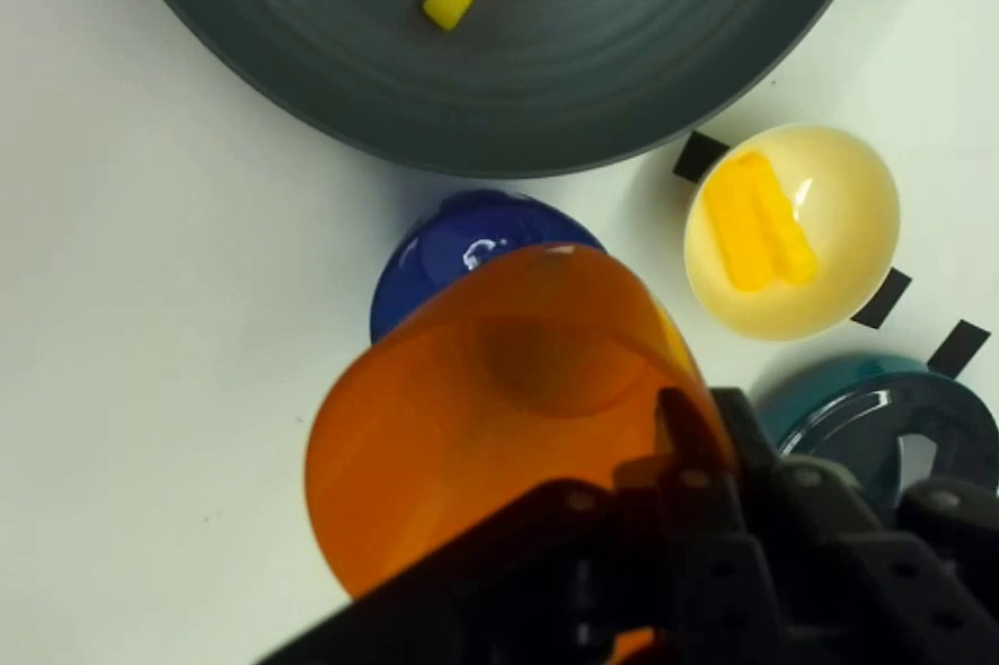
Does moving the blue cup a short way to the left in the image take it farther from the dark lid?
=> yes
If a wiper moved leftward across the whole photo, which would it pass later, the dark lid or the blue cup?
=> the blue cup
